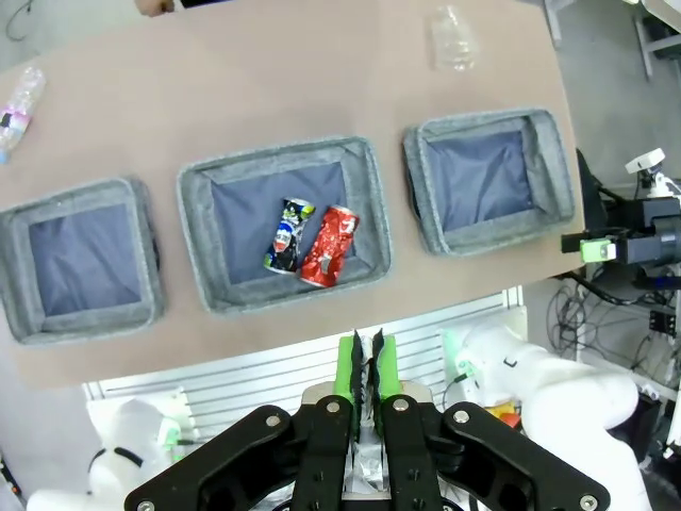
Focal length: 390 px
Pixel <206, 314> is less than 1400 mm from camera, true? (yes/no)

Yes.

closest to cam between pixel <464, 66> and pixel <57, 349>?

Pixel <57, 349>.

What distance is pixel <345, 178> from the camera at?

607 mm.

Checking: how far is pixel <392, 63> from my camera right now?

606 mm.

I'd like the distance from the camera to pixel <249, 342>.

614 mm.

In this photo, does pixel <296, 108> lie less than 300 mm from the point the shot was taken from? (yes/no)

No.

